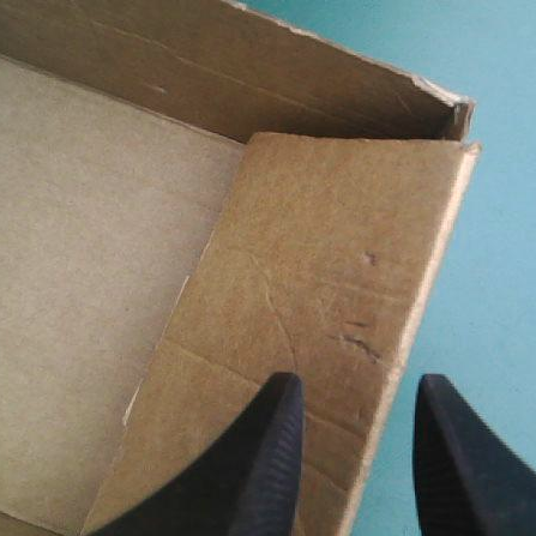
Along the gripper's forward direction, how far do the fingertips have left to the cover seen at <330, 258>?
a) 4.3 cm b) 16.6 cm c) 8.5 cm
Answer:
a)
